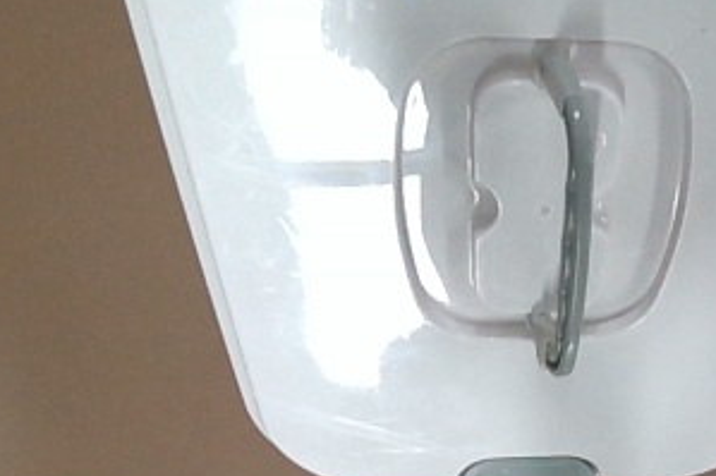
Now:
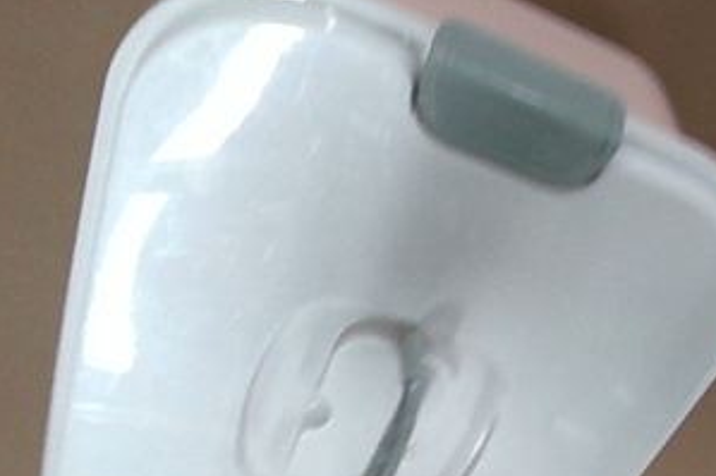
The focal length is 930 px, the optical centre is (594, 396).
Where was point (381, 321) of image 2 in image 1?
[514, 54]
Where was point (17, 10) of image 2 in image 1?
out of view
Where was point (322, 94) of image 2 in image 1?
out of view
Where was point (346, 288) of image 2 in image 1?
[454, 20]
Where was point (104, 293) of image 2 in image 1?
[201, 136]
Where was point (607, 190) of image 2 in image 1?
out of view
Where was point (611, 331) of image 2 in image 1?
out of view
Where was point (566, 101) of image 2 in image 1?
out of view
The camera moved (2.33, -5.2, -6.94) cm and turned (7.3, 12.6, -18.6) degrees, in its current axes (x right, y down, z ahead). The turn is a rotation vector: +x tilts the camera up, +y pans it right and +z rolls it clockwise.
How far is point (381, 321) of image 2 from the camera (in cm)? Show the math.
Same point in image 1: (514, 54)
Lens distortion: small
With the camera's turn undone = (514, 54) rotated by (-7.3, -12.6, 18.6) degrees = (407, 133)
Shift in y = 133 - 321 = -188 px
Pixels from centre = 133 - 396 = -263 px
Depth = (focal length * move down - pixels from centre * move ahead) / shift = (930 * (-5.2) - (-263) * (-6.94)) / (-188) = (-4836 - 1825.22) / (-188) = -6661.22 / (-188) = 35.4 cm
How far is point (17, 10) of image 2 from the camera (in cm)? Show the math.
Same point in image 1: out of view, so can't triangulate
Depth ~ 41.1 cm
